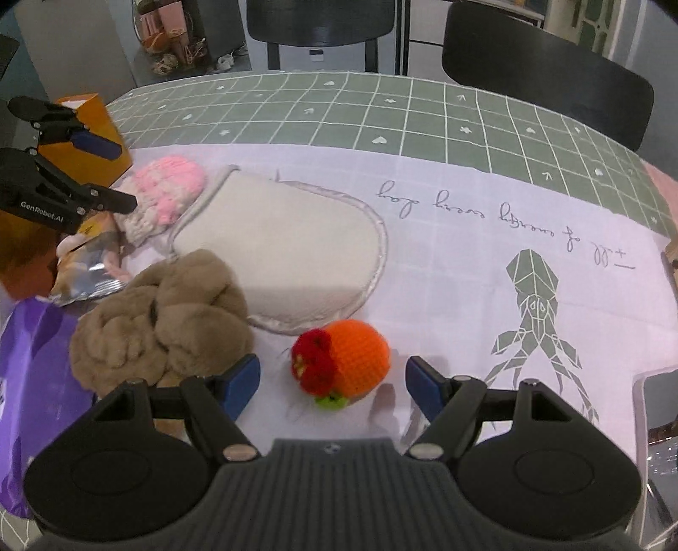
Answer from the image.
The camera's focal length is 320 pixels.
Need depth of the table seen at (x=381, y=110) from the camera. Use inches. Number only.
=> 13.3
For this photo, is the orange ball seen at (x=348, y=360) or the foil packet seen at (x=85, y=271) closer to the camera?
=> orange ball
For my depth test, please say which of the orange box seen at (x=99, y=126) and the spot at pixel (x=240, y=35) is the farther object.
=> spot at pixel (x=240, y=35)
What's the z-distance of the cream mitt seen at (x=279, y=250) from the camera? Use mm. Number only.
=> 236
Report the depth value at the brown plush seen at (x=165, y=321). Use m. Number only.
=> 0.155
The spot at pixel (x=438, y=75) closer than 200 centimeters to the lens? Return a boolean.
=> true
